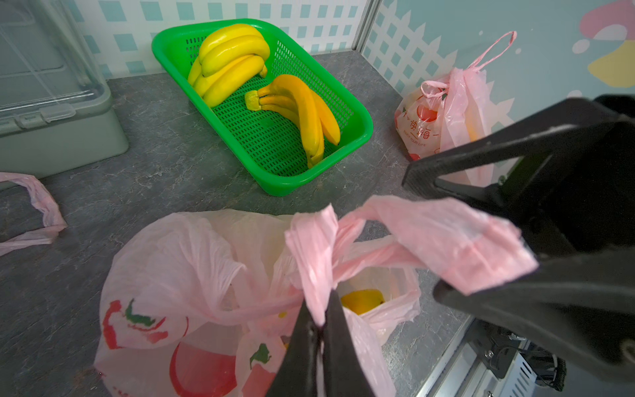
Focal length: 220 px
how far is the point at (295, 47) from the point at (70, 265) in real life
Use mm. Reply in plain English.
Straight line: 510 mm.
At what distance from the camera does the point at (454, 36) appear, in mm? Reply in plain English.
It's roughly 585 mm from the lens.
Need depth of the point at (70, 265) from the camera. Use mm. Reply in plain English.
275 mm or so.
